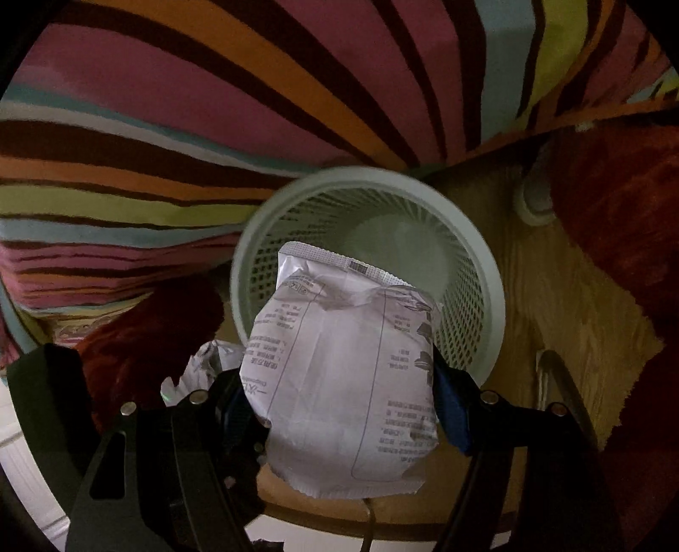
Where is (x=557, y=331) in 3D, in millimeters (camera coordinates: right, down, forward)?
(377, 94, 339)

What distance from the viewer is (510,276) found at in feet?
1.184

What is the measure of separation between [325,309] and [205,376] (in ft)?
0.287

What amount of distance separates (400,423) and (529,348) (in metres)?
0.429

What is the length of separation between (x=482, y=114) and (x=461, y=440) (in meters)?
0.200

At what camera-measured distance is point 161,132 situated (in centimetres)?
8.0

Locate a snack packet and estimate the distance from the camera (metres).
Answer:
(344, 382), 0.081 metres

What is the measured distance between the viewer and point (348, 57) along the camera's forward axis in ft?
0.253

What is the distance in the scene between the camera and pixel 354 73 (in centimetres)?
8.7

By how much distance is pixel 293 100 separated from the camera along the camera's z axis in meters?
0.095

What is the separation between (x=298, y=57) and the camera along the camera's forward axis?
0.233 feet

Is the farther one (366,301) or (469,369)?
(469,369)

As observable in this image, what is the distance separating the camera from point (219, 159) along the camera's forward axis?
0.118 meters

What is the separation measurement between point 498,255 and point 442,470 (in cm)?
49.7

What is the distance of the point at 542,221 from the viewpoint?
0.314 metres

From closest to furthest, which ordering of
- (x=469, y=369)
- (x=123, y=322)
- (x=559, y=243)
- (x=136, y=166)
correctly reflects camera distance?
(x=136, y=166) → (x=469, y=369) → (x=123, y=322) → (x=559, y=243)

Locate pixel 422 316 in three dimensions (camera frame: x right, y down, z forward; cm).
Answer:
(3.3, 1.6, 10.7)

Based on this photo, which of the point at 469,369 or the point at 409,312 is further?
the point at 469,369
